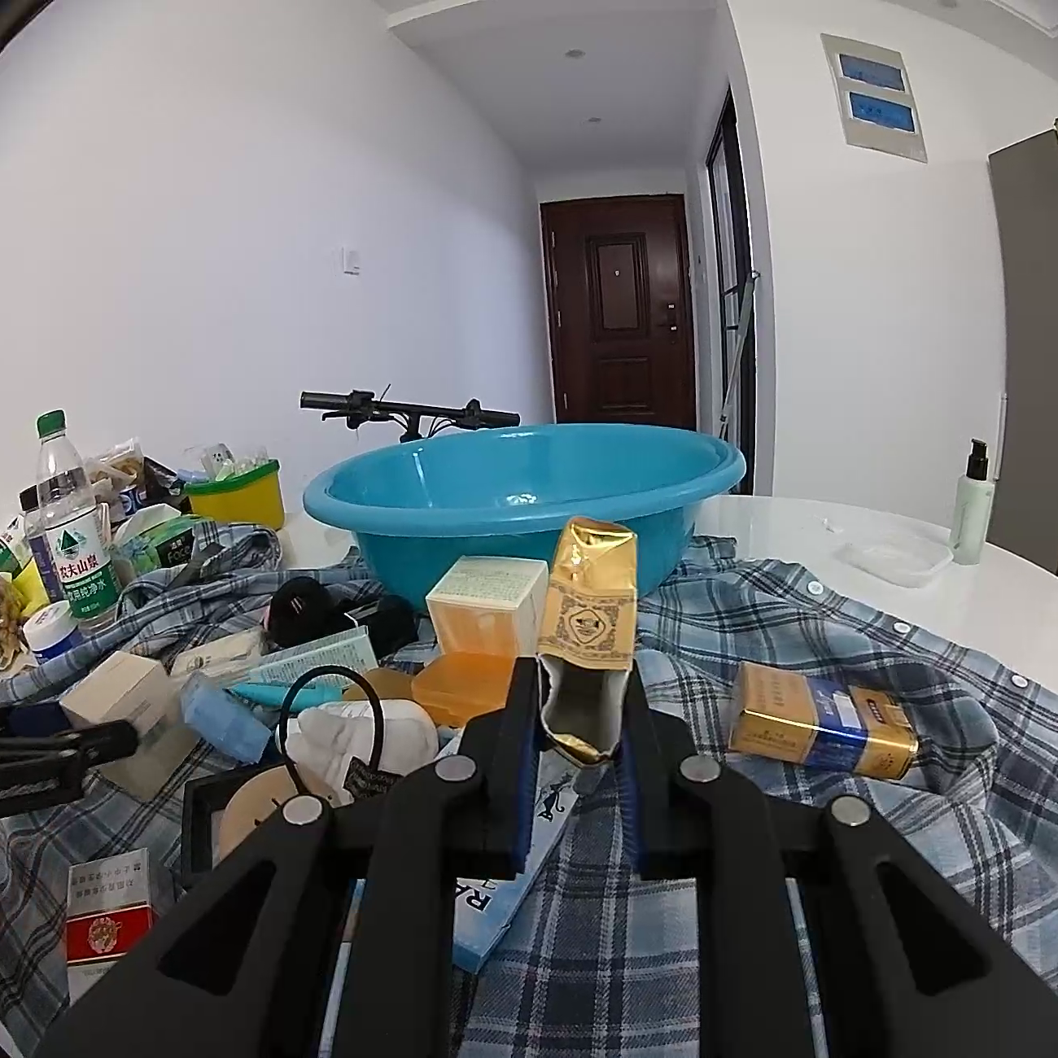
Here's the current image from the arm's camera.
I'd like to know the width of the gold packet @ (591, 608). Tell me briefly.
2.1 cm or so.

